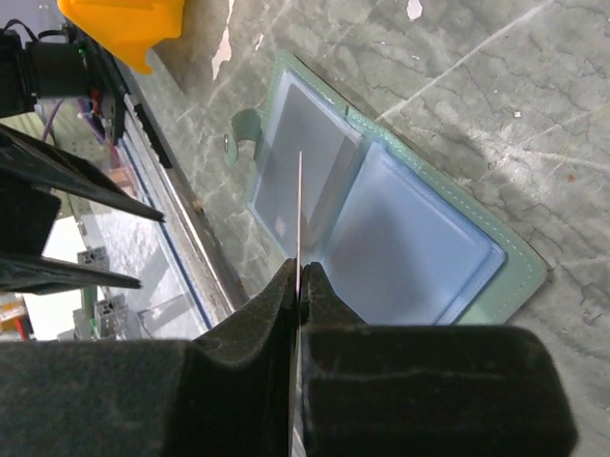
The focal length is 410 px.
Work out how far the surface at x=156, y=223 is from the surface at x=82, y=210. (in cm)
=> Approx. 54.7 cm
Compared with the surface at x=349, y=220, is the surface at x=156, y=223 farther from the camera?
=> Yep
depth of the surface at x=302, y=29
(in cm)
=> Approx. 19.4 cm
What depth would a depth sensor at the camera report for the surface at x=82, y=210 in cm?
=> Approx. 88.6 cm
Say how far the surface at x=184, y=190 is from the surface at x=349, y=220. (in cm)
=> Approx. 23.6 cm
Is the gap between the camera and the surface at x=174, y=405 smaller than 2 cm?
=> Nope
